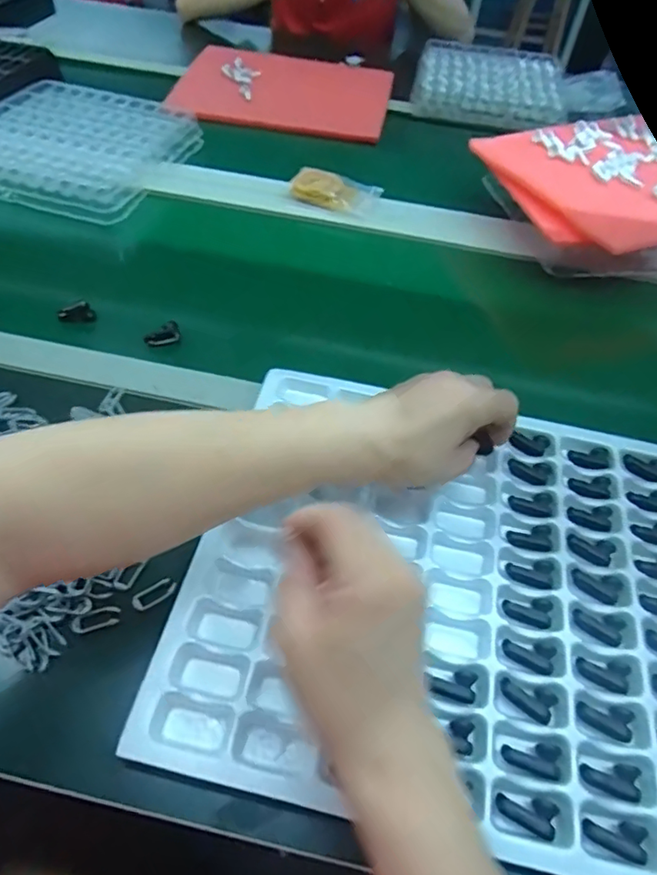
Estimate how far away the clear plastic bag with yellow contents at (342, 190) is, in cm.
74.2
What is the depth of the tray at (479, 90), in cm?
99.1
